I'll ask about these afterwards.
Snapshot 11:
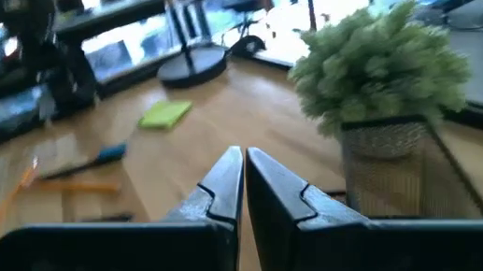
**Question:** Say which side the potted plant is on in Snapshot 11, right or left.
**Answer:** right

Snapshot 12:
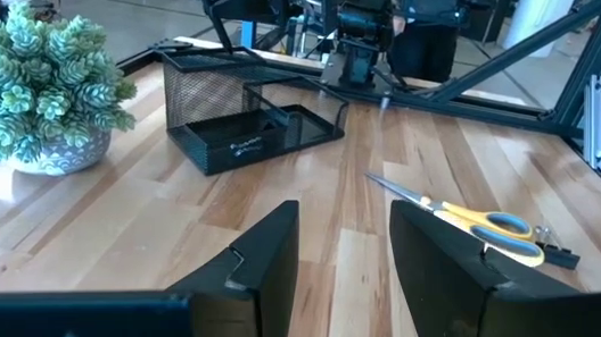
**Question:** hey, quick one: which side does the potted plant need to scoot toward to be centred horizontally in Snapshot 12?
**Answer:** right

